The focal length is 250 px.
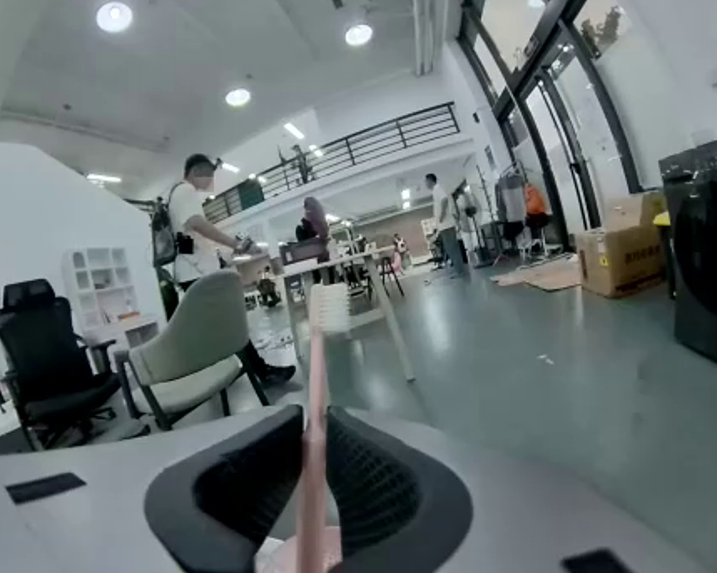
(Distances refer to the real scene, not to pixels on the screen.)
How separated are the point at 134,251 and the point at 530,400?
209.44 inches

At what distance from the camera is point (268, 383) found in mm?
1802

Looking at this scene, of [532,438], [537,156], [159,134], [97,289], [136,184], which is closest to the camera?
[532,438]

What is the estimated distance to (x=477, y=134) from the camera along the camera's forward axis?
4.666m

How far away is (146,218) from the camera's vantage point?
3.781 m

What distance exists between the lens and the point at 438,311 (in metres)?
2.685

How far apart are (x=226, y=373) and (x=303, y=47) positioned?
6.440 m

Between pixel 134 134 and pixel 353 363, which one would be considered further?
pixel 134 134

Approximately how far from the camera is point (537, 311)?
189.8cm

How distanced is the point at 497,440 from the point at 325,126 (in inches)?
275.34

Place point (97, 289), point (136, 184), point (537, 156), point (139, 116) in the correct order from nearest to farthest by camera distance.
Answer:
point (97, 289) < point (537, 156) < point (139, 116) < point (136, 184)

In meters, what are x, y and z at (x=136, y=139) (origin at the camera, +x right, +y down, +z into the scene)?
(-5.862, -4.072, 4.680)

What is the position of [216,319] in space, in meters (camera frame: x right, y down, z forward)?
(-0.432, 0.105, 0.696)

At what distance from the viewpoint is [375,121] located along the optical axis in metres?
5.585

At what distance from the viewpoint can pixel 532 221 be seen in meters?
3.548

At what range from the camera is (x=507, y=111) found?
376.0cm

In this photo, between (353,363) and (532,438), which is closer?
(532,438)

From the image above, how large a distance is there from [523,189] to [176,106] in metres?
7.547

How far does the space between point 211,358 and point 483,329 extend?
6.093 ft

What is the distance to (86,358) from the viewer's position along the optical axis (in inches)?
42.09

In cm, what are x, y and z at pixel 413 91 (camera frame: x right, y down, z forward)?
(149.2, -472.7, 531.7)

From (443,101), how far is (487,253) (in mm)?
3729

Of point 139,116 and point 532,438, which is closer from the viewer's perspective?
point 532,438
